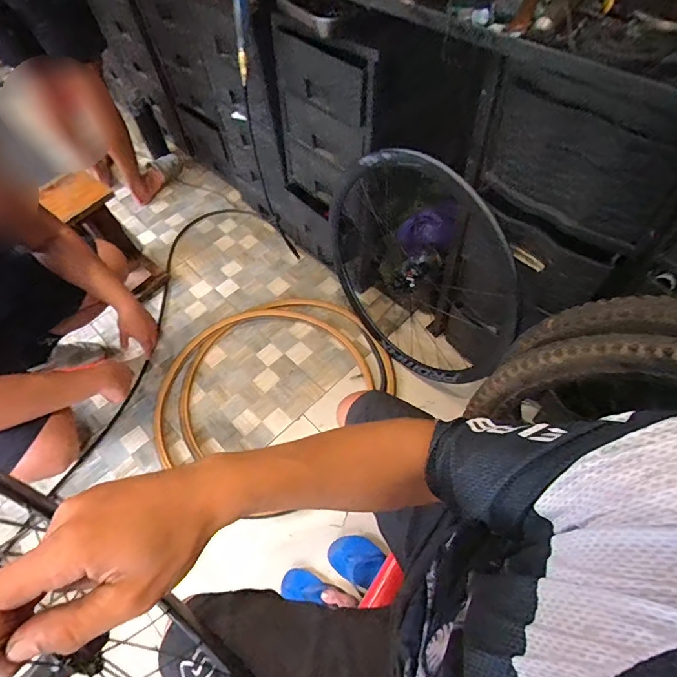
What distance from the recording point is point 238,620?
571 millimetres

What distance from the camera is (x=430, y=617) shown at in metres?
0.503

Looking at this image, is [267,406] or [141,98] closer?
[267,406]

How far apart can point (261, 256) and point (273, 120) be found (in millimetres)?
493

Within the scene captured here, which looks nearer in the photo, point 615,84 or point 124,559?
point 124,559

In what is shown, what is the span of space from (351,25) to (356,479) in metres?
0.927

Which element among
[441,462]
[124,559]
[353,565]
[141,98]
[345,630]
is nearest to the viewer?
[124,559]

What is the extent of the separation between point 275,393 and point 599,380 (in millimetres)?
884

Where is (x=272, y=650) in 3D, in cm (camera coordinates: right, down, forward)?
(-8.2, 38.9, 53.9)

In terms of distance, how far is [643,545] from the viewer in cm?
21.5

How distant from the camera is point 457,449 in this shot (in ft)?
1.203

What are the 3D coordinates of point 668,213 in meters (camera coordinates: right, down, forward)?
(0.480, -0.182, 0.629)

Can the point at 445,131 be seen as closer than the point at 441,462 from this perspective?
No

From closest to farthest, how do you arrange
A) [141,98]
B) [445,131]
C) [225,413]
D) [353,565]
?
[445,131]
[353,565]
[225,413]
[141,98]

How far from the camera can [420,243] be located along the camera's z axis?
4.190ft

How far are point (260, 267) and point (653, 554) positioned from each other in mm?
1498

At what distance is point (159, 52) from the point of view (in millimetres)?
1583

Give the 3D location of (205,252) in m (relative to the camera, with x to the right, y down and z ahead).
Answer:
(-0.509, -0.330, 1.657)

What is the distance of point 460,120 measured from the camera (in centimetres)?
85.5

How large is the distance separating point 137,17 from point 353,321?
1337 millimetres

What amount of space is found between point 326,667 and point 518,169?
2.724 ft

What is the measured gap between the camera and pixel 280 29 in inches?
42.33

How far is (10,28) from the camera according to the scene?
121.2cm
